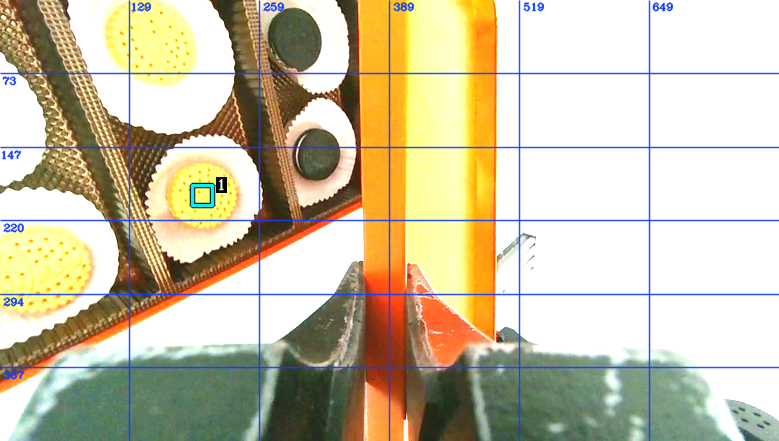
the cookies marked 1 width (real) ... 0.048 metres
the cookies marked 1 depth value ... 0.281 metres
